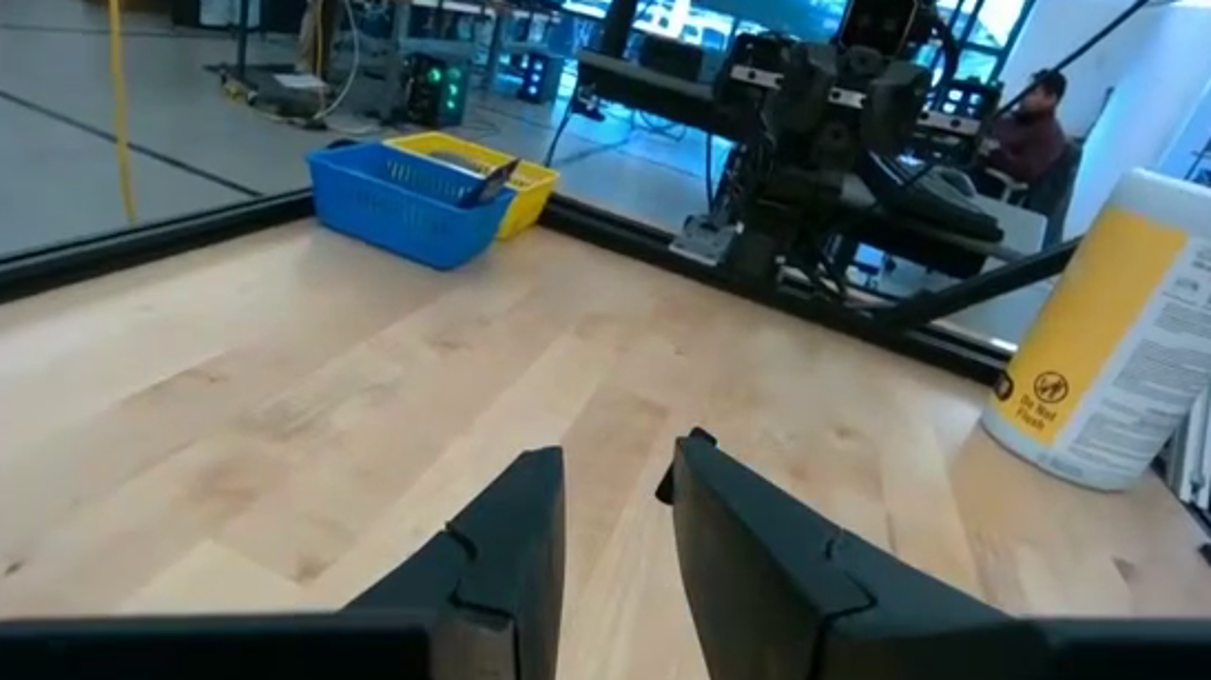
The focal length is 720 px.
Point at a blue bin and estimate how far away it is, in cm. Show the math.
Location: (388, 193)
Opposite edges: (311, 169), (494, 235)
Span in pixels = sqrt((494 - 311)^2 + (235 - 169)^2) = 195 px
Physical span: about 15.7 cm
Distance from the camera = focal length * physical span / span in pixels = 720 * 15.7 / 195 = 58.0 cm
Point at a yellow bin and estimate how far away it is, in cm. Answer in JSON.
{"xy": [530, 207], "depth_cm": 70.2}
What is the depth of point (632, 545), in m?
0.339
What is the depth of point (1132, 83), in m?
3.481
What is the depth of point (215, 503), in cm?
29.8
